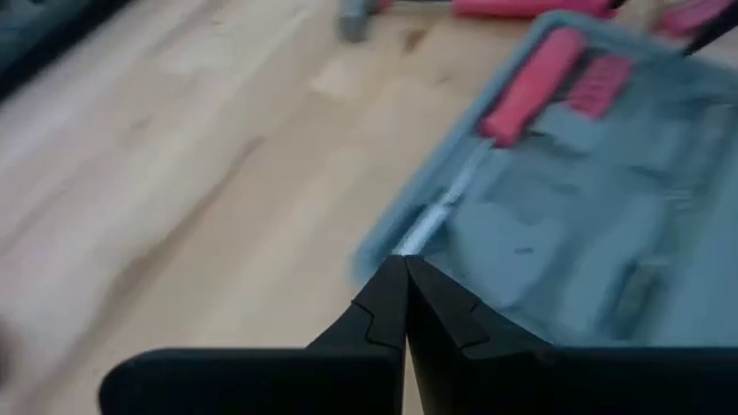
distance from the surface at (586,190) to the surface at (125,244) is roughly 245 millimeters
In this image, the depth of the surface at (586,190) is roughly 183 millimeters.
As the crow flies, the surface at (35,186) to the surface at (270,339) is 187 millimeters.
The additional distance from the camera to the surface at (406,121), beyond the surface at (533,205), is 44 millimeters.
Seen from the camera, the surface at (35,186) lies at a depth of 230 millimeters.
Relative to the camera, the surface at (125,244) sits at a depth of 206 millimeters.
From the lens, the surface at (270,339) is about 176 millimeters away.
The actual distance between the surface at (533,205) and the surface at (406,121) is close to 88 millimeters.
